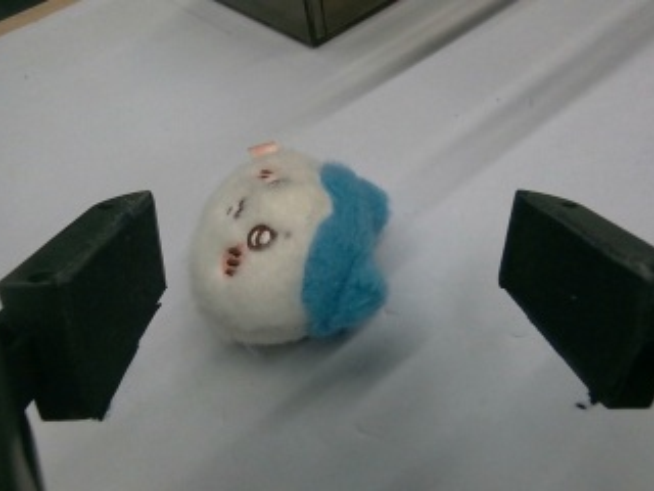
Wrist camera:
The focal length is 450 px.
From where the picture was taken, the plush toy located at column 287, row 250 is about 0.114 m away.
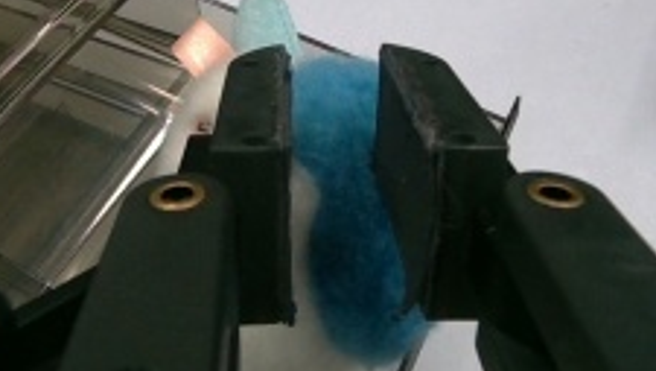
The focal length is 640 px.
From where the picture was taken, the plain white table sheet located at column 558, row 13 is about 0.288 m away.
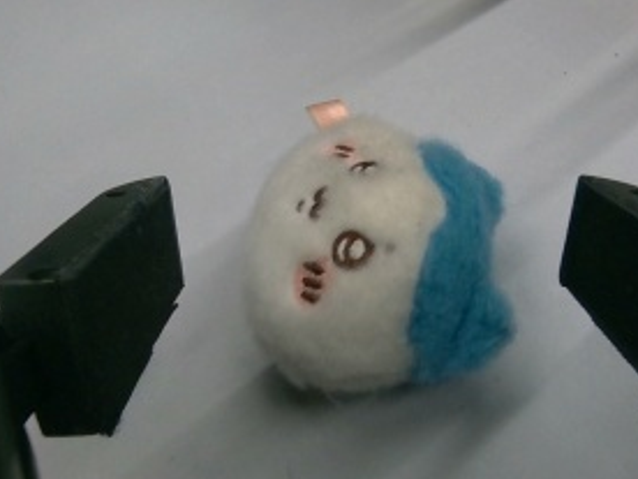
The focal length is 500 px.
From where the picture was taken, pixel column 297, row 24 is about 0.192 m away.
